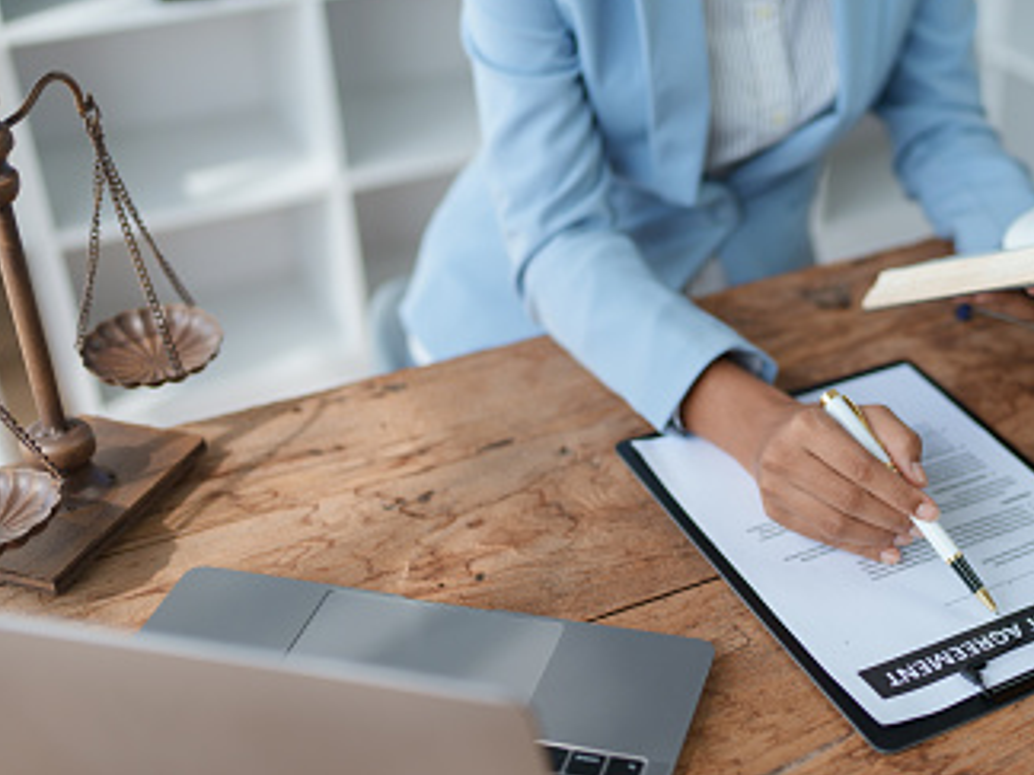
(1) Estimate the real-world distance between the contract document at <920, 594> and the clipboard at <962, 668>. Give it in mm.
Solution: The distance is about 59 mm.
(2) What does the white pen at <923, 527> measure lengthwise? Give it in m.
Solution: Around 0.149 m, longest side.
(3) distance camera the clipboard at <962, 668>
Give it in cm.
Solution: That's 106.0 cm.
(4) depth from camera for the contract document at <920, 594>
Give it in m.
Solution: It's roughly 1.107 m from the lens.
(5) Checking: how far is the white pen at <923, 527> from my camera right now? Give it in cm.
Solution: Estimated at 111.1 cm.
